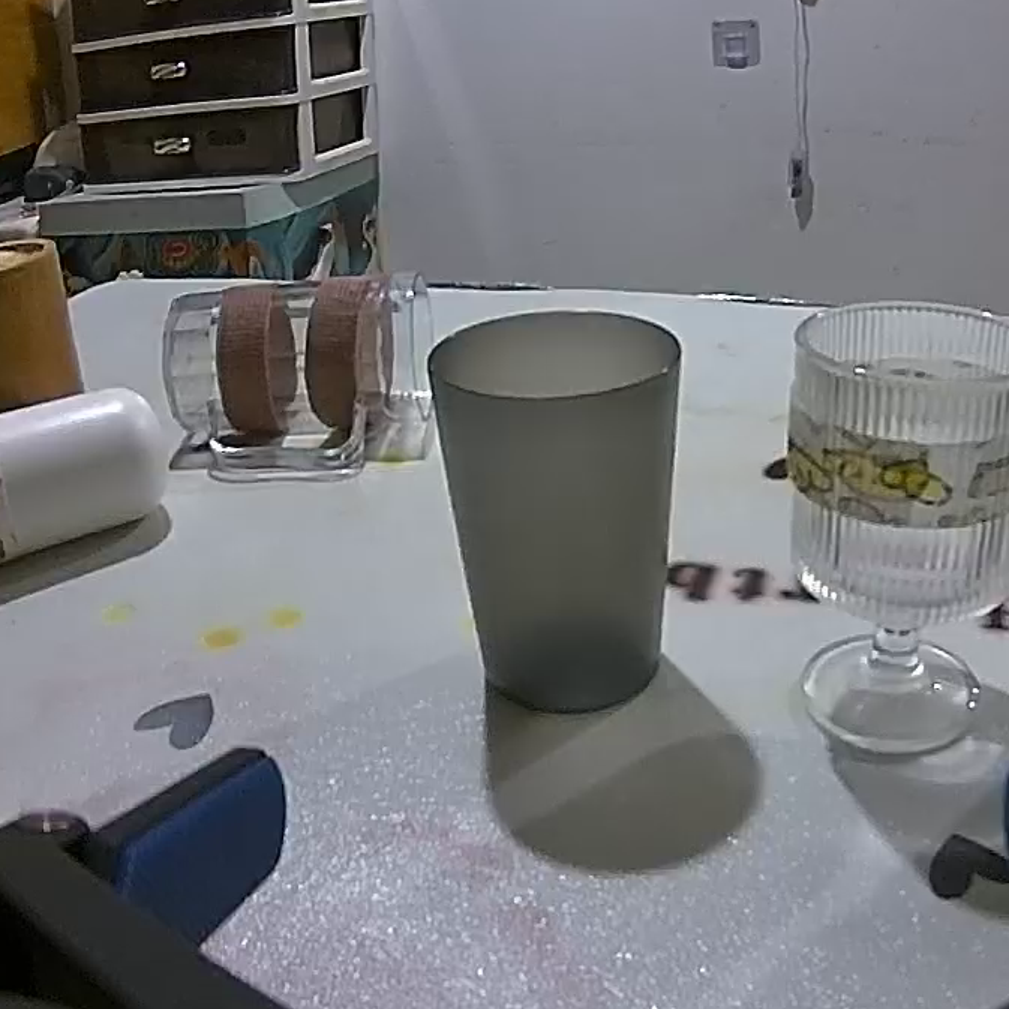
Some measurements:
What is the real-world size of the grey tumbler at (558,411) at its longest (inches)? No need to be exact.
Maybe 5 inches.
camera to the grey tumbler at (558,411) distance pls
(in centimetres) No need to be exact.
It's 30 centimetres away.
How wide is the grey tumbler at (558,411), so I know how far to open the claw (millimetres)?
Looks like 64 millimetres.
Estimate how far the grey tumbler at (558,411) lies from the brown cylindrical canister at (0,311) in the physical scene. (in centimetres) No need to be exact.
That's roughly 31 centimetres.
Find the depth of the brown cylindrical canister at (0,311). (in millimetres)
I'd estimate 438 millimetres.
